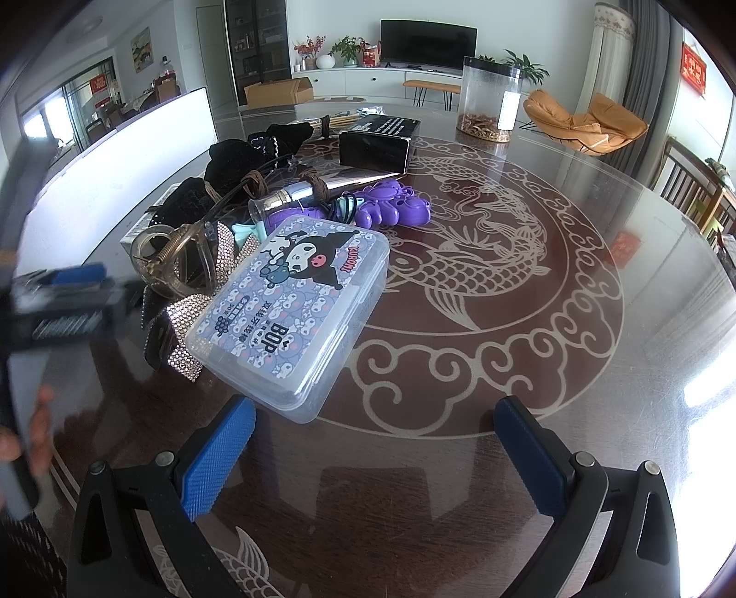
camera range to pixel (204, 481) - 61 mm.
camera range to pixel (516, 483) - 93 mm.
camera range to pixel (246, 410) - 98 mm.
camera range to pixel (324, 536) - 84 mm.
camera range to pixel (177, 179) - 266 mm.
